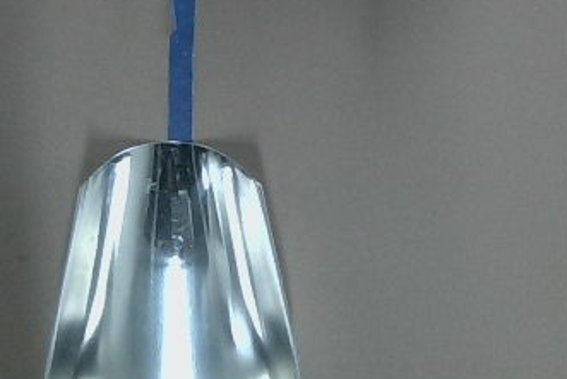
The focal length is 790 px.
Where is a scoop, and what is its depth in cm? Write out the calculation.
Position in the image: (170, 348)
Endpoints: (52, 338), (293, 338)
Span in pixels = 293 − 52 = 241 px
Real span ≈ 9.5 cm
Depth = focal length × real span ÷ span in pixels = 790 × 9.5 ÷ 241 = 31.1 cm
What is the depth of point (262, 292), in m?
0.315
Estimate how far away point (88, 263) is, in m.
0.307
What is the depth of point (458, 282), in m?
0.340
